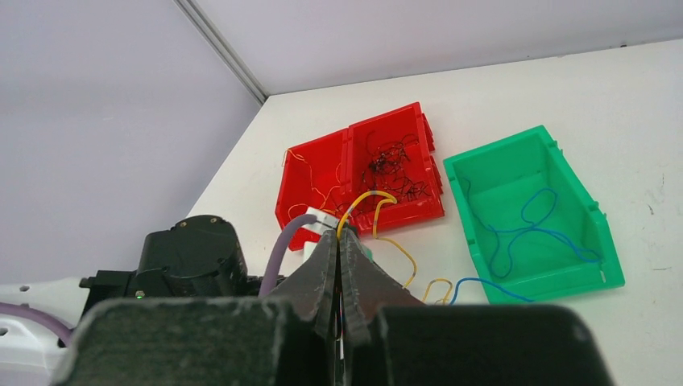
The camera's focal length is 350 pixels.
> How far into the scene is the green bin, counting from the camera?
37.6 centimeters.
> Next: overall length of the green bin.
18.3 centimeters.
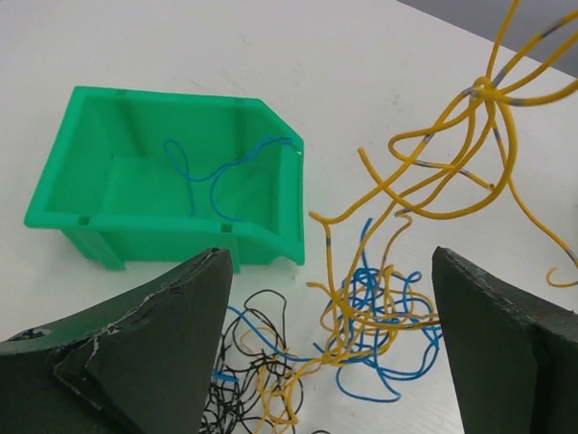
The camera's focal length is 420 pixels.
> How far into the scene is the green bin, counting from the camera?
28.9 centimeters.
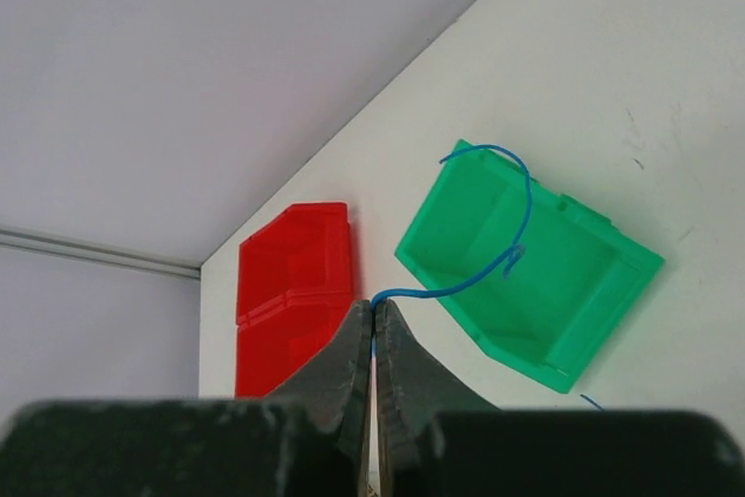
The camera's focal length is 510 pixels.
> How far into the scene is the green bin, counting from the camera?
43.4 centimeters.
